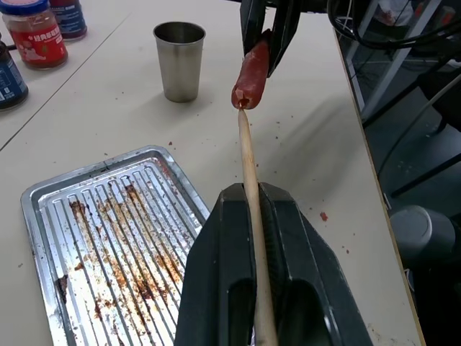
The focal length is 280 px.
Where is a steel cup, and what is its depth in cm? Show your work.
Pixel: (179, 60)
Edges: (179, 21), (179, 102)
Span in the image = 102 - 21 = 81 px
Real span ≈ 9.9 cm
Distance from the camera = focal length · real span / span in the image = 280 · 9.9 / 81 = 34.2 cm
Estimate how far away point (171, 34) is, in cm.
35.7
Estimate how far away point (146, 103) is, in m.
0.377
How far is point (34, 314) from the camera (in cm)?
18.7
